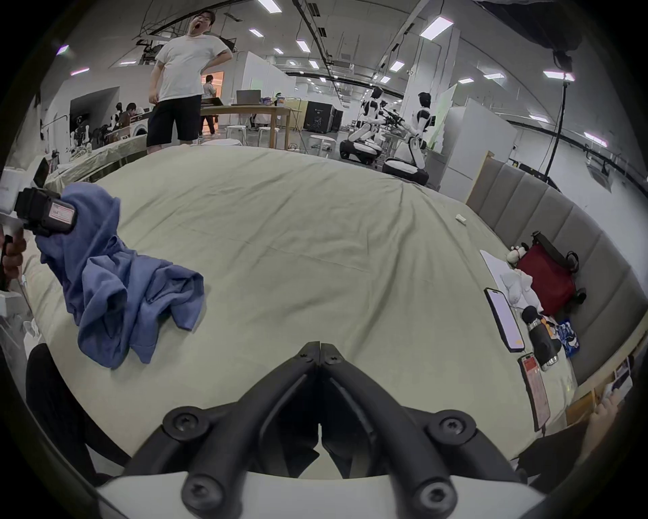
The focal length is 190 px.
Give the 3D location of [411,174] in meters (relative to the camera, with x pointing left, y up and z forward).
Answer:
(-1.258, 1.229, 2.427)

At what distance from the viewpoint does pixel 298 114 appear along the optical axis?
5.81 metres

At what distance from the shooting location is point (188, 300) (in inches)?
7.54

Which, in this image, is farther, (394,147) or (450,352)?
(394,147)

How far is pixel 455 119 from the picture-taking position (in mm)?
2061

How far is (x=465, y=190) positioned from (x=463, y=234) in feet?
9.15

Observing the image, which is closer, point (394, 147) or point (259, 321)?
point (259, 321)

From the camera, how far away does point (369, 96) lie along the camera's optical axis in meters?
2.65

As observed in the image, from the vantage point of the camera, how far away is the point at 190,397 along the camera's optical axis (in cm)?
12.1

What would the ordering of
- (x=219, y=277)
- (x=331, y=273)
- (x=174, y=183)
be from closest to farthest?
1. (x=219, y=277)
2. (x=331, y=273)
3. (x=174, y=183)

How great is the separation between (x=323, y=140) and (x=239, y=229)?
2.28 meters

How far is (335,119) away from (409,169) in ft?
18.89

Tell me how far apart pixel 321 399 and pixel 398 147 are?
3.84m

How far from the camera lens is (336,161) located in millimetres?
895

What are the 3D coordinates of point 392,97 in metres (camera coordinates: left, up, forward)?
(-2.623, 6.240, 5.367)

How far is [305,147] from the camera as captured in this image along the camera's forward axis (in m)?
3.74

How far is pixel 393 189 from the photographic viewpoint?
71.2cm

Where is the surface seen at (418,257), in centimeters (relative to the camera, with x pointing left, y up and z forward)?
(-19.6, 0.5, 37.0)

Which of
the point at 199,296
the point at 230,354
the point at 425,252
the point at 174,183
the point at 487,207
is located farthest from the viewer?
the point at 487,207

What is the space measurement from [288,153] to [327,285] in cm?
85.4

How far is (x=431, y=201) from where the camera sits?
0.72 m

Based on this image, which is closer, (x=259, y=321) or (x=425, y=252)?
(x=259, y=321)

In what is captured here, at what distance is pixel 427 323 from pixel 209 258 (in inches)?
13.33
